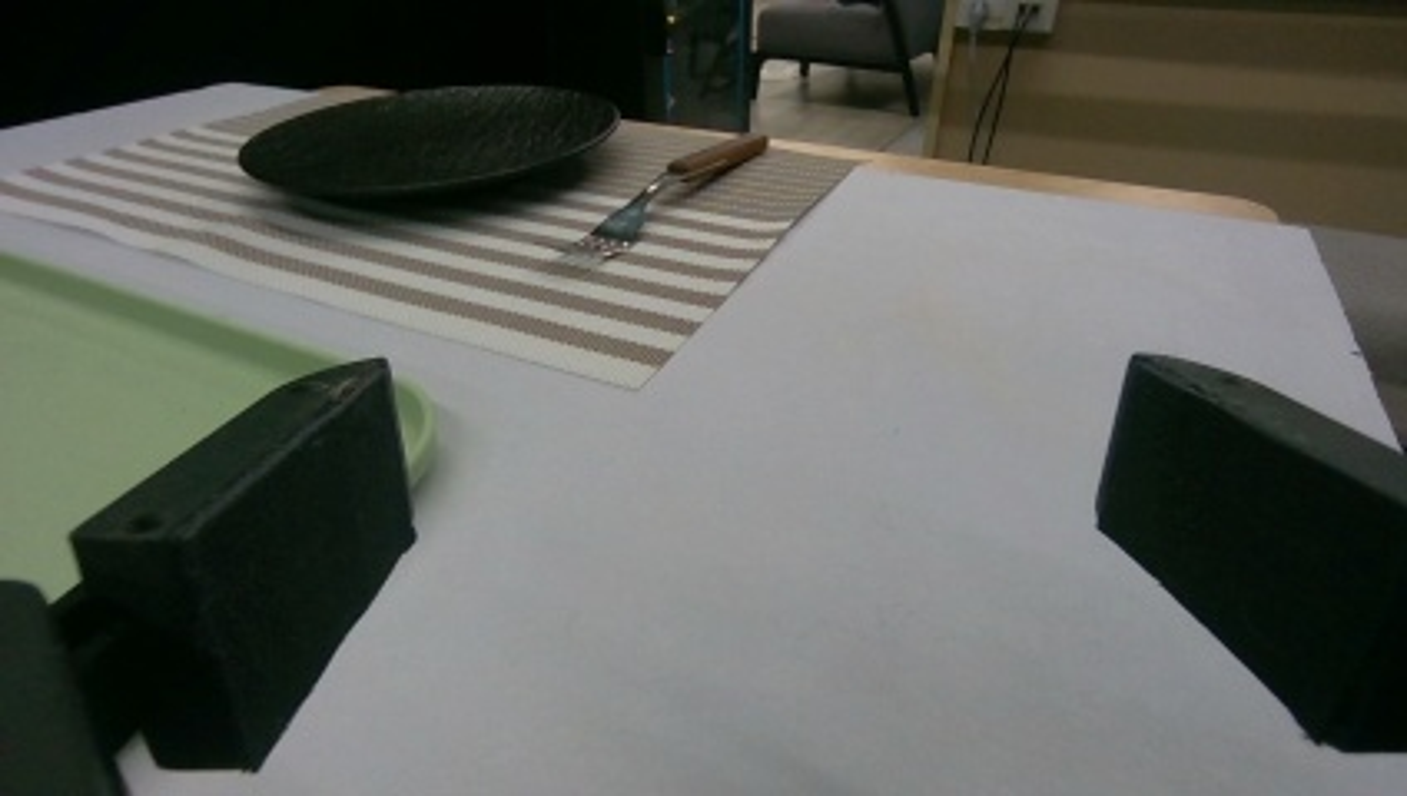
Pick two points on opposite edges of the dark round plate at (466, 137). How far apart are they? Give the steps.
Actual size ~ 20.3 cm
Opposite edges: (244, 166), (619, 115)
Apparent size = sqrt((619 - 244)**2 + (166 - 115)**2) = 378 px
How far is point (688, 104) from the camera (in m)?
1.778
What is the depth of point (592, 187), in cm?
39.6
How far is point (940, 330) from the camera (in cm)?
26.4
